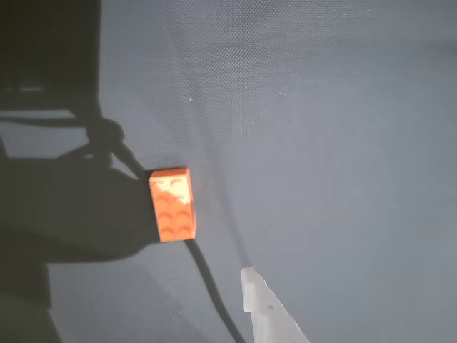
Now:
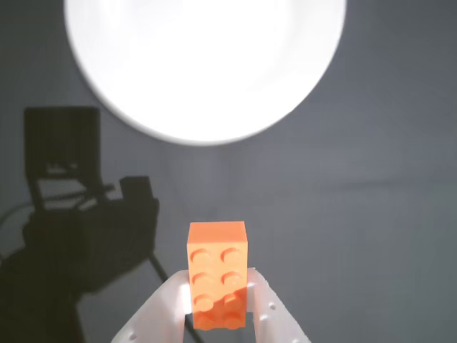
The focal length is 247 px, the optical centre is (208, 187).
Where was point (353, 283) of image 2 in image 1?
[411, 214]
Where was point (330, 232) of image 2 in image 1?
[403, 132]
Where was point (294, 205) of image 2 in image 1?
[360, 75]
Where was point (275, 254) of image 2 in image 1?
[308, 158]
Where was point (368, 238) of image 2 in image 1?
[453, 149]
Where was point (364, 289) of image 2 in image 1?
[422, 224]
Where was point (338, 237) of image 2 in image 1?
[412, 142]
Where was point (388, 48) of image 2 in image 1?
out of view
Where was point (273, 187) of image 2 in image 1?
[331, 34]
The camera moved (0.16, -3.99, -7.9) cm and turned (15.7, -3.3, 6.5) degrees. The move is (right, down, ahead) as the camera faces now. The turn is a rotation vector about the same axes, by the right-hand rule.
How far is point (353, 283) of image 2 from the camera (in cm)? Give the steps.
In image 1: (411, 214)
Lens distortion: small
With the camera's turn undone = (411, 214) rotated by (-15.7, 3.3, -6.5) degrees = (455, 262)
Parallax in x = 455 − 353 = 102 px
Pixels from centre = 455 − 208 = 247 px
Depth = (focal length × move right − pixels from centre × move ahead) / parallax = (247 × 0.16 − 247 × (-7.9)) / 102 = (39.52 − (-1951.3)) / 102 = 1990.82 / 102 = 19.5 cm
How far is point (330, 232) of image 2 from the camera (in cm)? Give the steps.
In image 1: (403, 132)
Lens distortion: small
With the camera's turn undone = (403, 132) rotated by (-15.7, 3.3, -6.5) degrees = (416, 177)
Parallax in x = 416 − 330 = 86 px
Pixels from centre = 416 − 208 = 208 px
Depth = (focal length × move right − pixels from centre × move ahead) / parallax = (247 × 0.16 − 208 × (-7.9)) / 86 = (39.52 − (-1643.2)) / 86 = 1682.72 / 86 = 19.6 cm
